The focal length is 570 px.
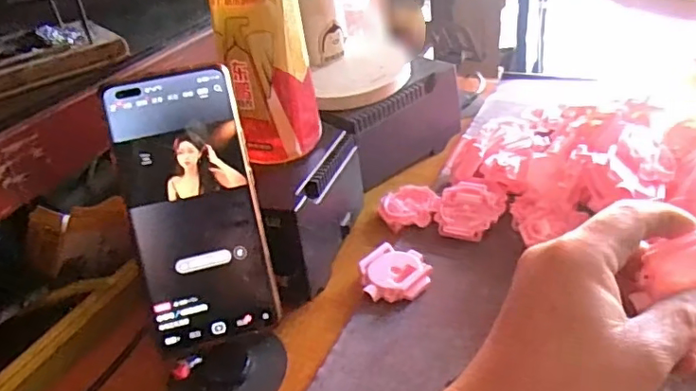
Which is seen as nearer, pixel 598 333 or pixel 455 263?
pixel 598 333

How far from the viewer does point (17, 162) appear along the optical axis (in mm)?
364

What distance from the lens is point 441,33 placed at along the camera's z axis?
1.125 meters

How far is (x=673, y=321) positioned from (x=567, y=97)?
50.3 cm

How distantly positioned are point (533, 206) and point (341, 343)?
197 mm

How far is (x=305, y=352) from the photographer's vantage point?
1.330 ft

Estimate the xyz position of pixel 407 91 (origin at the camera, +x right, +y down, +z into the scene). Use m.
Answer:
(0.059, -0.103, 0.554)

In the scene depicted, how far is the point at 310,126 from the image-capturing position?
17.99 inches

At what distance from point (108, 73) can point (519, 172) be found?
0.338 meters

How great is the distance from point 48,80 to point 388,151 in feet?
1.247

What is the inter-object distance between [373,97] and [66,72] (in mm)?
261

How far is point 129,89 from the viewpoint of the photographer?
334 millimetres

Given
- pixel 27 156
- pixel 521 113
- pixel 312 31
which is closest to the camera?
pixel 27 156

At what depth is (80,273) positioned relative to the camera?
0.492 metres

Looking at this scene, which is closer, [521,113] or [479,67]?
[521,113]

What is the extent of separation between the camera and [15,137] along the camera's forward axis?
35.6 cm

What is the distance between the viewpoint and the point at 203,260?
34.4cm

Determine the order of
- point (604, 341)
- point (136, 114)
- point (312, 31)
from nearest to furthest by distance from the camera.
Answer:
point (604, 341)
point (136, 114)
point (312, 31)

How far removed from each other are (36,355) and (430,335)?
28.8 centimetres

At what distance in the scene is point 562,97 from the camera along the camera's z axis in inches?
27.46

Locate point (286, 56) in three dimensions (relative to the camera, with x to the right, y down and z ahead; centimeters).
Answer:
(-4.6, -10.5, 42.1)

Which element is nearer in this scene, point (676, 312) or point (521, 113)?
point (676, 312)

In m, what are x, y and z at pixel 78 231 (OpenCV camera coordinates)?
(-0.222, 0.029, 0.469)
